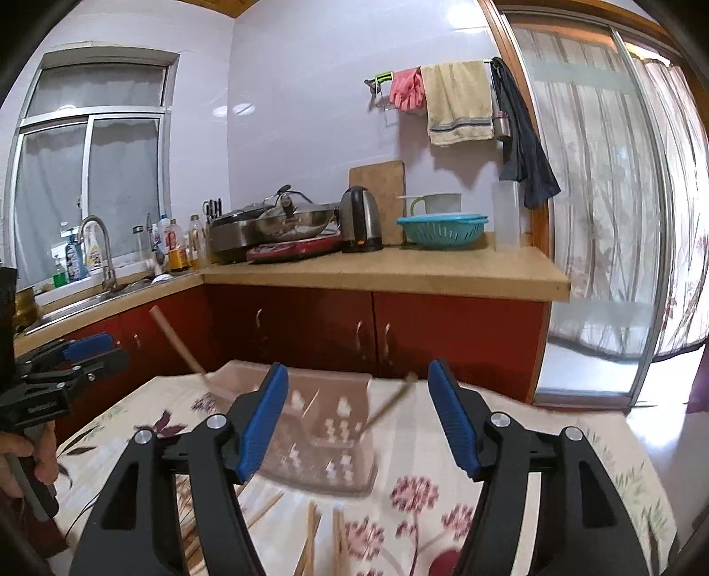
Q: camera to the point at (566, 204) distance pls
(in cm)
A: 87.3
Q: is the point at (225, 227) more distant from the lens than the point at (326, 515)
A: Yes
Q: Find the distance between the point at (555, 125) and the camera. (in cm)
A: 78.4
